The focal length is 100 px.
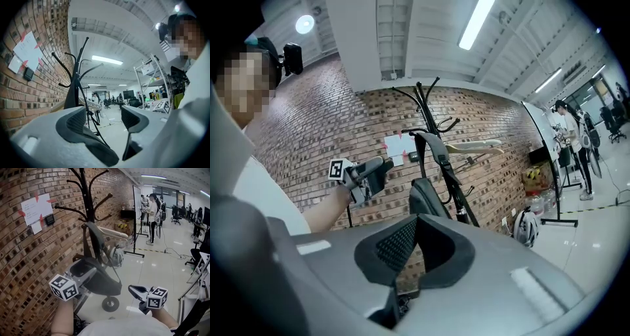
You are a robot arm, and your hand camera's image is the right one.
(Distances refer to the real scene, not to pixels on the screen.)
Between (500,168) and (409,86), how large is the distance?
167.2cm

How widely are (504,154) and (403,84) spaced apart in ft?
5.75

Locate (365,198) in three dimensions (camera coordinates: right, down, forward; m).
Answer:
(-0.149, 0.084, 0.241)

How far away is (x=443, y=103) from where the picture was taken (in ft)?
3.82

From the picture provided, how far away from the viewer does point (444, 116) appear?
110.9 cm

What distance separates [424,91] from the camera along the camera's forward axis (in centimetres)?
118.2

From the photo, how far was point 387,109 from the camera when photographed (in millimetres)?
1012

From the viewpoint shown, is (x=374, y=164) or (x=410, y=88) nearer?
(x=374, y=164)

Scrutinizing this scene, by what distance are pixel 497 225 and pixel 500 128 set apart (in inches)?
56.09

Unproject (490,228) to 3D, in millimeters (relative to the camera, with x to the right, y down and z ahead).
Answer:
(797, 705, 881)

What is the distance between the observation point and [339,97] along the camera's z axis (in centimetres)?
96.4

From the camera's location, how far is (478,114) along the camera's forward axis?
1.25 meters

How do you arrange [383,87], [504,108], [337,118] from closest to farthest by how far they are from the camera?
1. [337,118]
2. [383,87]
3. [504,108]

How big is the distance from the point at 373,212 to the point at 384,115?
98.4 cm

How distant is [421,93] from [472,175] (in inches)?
36.49

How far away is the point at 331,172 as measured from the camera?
0.746 feet

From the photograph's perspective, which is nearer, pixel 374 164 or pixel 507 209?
pixel 374 164

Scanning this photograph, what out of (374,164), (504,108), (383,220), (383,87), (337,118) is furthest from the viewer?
(504,108)

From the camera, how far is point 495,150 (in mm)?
314

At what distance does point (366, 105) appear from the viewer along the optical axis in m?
0.99

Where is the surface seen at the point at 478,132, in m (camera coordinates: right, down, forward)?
(0.760, -0.444, 1.149)

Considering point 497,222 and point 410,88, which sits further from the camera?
point 410,88

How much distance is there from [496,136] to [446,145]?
4.200ft
